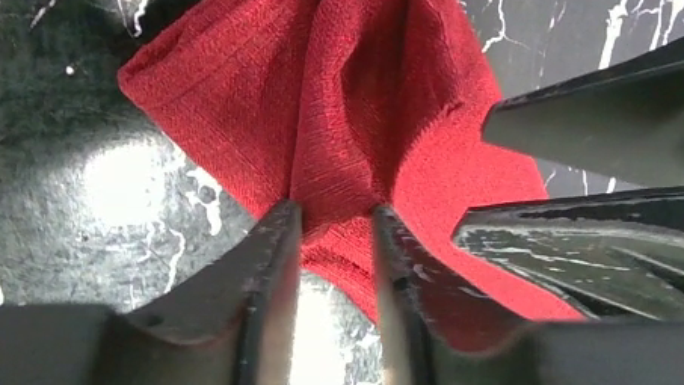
[INFO] the red cloth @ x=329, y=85 depth along approach from fingertips: 0.021 meters
